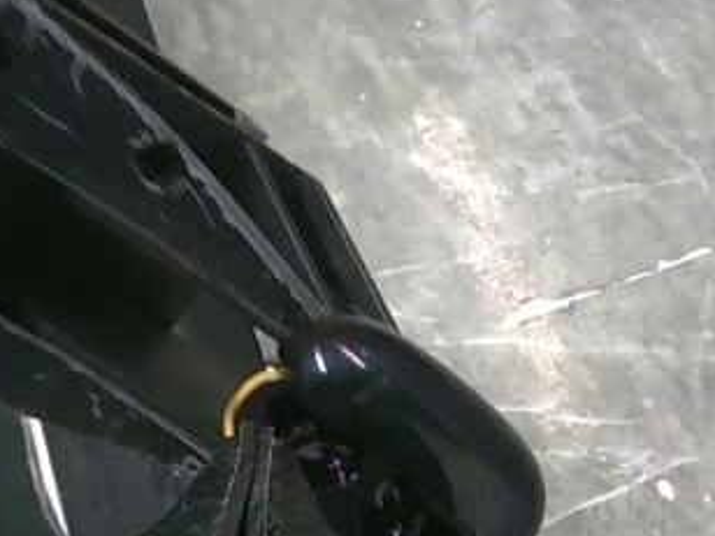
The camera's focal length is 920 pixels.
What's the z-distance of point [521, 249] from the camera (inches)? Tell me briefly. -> In this image, the depth of point [521, 249] is roughly 15.6 in.
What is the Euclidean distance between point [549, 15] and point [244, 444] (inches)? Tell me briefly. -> A straight line from point [549, 15] to point [244, 444] would be 13.5 in long.
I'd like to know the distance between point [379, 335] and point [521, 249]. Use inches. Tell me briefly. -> Straight-line distance, point [379, 335] to point [521, 249]: 10.1 in.
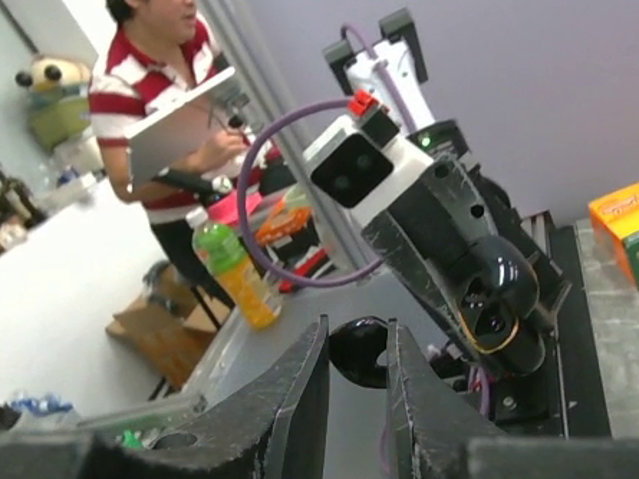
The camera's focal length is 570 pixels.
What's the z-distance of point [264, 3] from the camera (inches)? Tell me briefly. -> In this image, the depth of point [264, 3] is roughly 31.0 in.
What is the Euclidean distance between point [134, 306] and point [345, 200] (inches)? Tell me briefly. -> A straight line from point [134, 306] to point [345, 200] would be 88.3 in long.
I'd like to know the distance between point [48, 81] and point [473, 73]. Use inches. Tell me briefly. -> Straight-line distance, point [48, 81] to point [473, 73]: 103.9 in.
